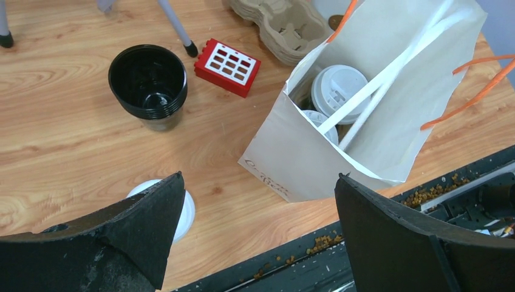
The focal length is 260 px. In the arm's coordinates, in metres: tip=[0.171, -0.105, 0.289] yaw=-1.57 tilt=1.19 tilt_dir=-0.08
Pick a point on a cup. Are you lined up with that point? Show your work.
Cup: at (147, 71)
Where the gripper would land if lowered vertically: (224, 210)
Gap right in the picture ≈ -0.121 m
Gap up in the picture ≈ 0.178 m
Picture right, in the arm's axes = (cos(yaw), sin(yaw)) = (cos(-1.57), sin(-1.57)) = (0.001, -1.000)
Picture up, in the arm's axes = (-sin(yaw), cos(yaw)) = (1.000, 0.001)
Move = gap right * picture right + gap up * picture up = -0.121 * (0.001, -1.000) + 0.178 * (1.000, 0.001) = (0.178, 0.121) m
New position = tip + move = (0.171, -0.105) + (0.178, 0.121) = (0.349, 0.016) m
Distance to move = sqrt(0.178^2 + 0.121^2) = 0.215 m
Lined up (within 0.02 m)? 0.215 >= 0.02, so no
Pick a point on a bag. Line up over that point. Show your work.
Bag: at (422, 45)
Where the gripper would land if lowered vertically: (224, 210)
Gap right in the picture ≈ 0.182 m
Gap up in the picture ≈ 0.158 m
Picture right, in the arm's axes = (cos(yaw), sin(yaw)) = (cos(-1.57), sin(-1.57)) = (0.001, -1.000)
Picture up, in the arm's axes = (-sin(yaw), cos(yaw)) = (1.000, 0.001)
Move = gap right * picture right + gap up * picture up = 0.182 * (0.001, -1.000) + 0.158 * (1.000, 0.001) = (0.158, -0.182) m
New position = tip + move = (0.171, -0.105) + (0.158, -0.182) = (0.329, -0.287) m
Distance to move = sqrt(0.158^2 + (-0.182)^2) = 0.241 m
Lined up before the move (within 0.02 m)? 0.241 >= 0.02, so no
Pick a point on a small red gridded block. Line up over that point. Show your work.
Small red gridded block: at (226, 67)
Where the gripper would land if lowered vertically: (224, 210)
Gap right in the picture ≈ -0.012 m
Gap up in the picture ≈ 0.233 m
Picture right, in the arm's axes = (cos(yaw), sin(yaw)) = (cos(-1.57), sin(-1.57)) = (0.001, -1.000)
Picture up, in the arm's axes = (-sin(yaw), cos(yaw)) = (1.000, 0.001)
Move = gap right * picture right + gap up * picture up = -0.012 * (0.001, -1.000) + 0.233 * (1.000, 0.001) = (0.233, 0.012) m
New position = tip + move = (0.171, -0.105) + (0.233, 0.012) = (0.404, -0.093) m
Distance to move = sqrt(0.233^2 + 0.012^2) = 0.233 m
Lined up before the move (within 0.02 m)? 0.233 >= 0.02, so no
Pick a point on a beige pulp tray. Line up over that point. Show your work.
Beige pulp tray: at (294, 27)
Where the gripper would land if lowered vertically: (224, 210)
Gap right in the picture ≈ 0.110 m
Gap up in the picture ≈ 0.335 m
Picture right, in the arm's axes = (cos(yaw), sin(yaw)) = (cos(-1.57), sin(-1.57)) = (0.001, -1.000)
Picture up, in the arm's axes = (-sin(yaw), cos(yaw)) = (1.000, 0.001)
Move = gap right * picture right + gap up * picture up = 0.110 * (0.001, -1.000) + 0.335 * (1.000, 0.001) = (0.335, -0.110) m
New position = tip + move = (0.171, -0.105) + (0.335, -0.110) = (0.506, -0.215) m
Distance to move = sqrt(0.335^2 + (-0.110)^2) = 0.353 m
Lined up before the move (within 0.02 m)? 0.353 >= 0.02, so no
